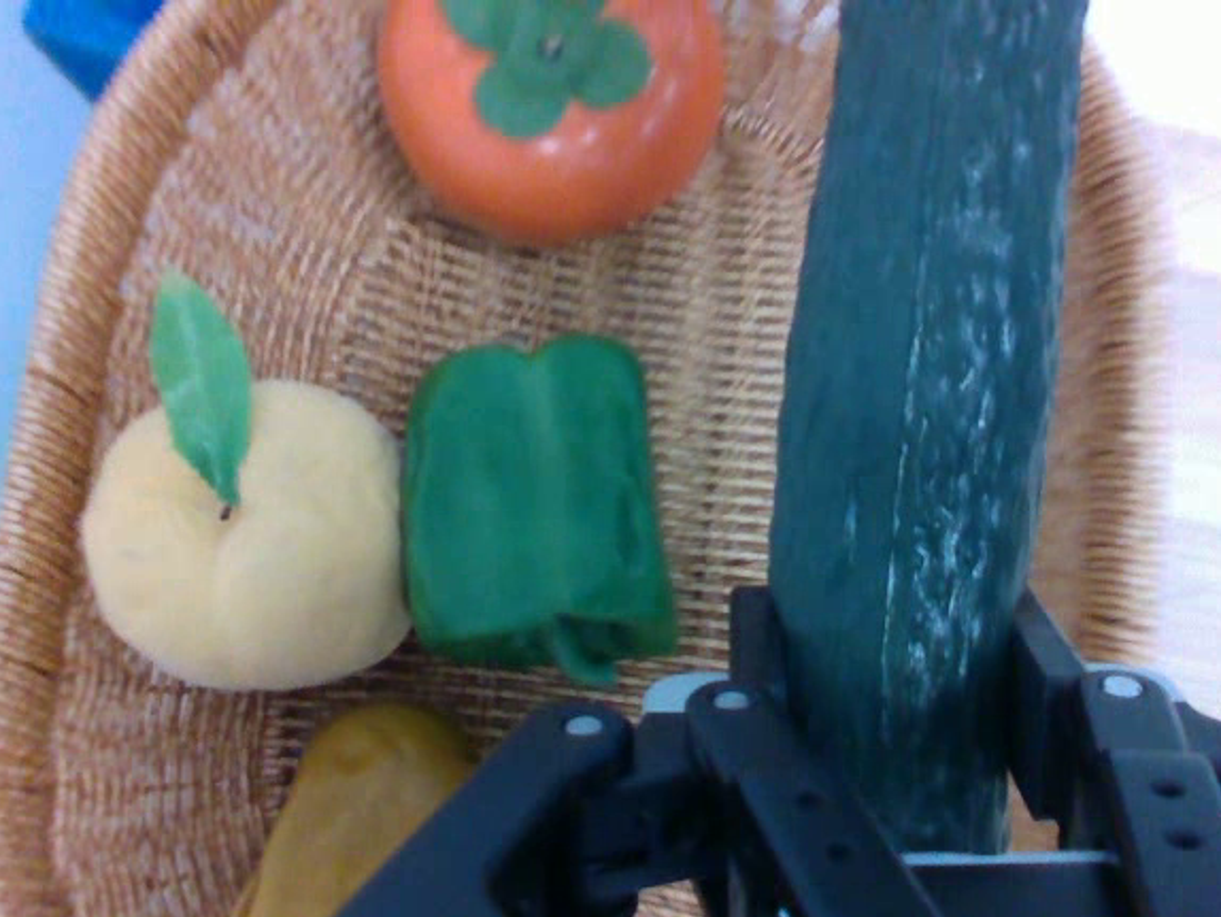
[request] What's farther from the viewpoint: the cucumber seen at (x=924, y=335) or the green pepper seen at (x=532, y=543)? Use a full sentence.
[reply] Between the cucumber seen at (x=924, y=335) and the green pepper seen at (x=532, y=543), the object deeper in the scene is the green pepper.
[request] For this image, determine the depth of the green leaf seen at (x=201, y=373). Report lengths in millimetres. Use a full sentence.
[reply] From the lens, the green leaf seen at (x=201, y=373) is about 296 mm away.
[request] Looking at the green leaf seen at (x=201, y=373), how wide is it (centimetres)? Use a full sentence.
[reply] The green leaf seen at (x=201, y=373) has a width of 2.0 cm.
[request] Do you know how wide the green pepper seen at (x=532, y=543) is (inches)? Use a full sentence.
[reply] The real-world width of the green pepper seen at (x=532, y=543) is close to 2.3 in.
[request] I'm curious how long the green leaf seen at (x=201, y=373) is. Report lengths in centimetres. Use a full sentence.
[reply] The actual length of the green leaf seen at (x=201, y=373) is close to 4.3 cm.
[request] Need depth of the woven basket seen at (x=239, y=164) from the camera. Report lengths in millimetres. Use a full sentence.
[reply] The woven basket seen at (x=239, y=164) sits 349 mm from the camera.
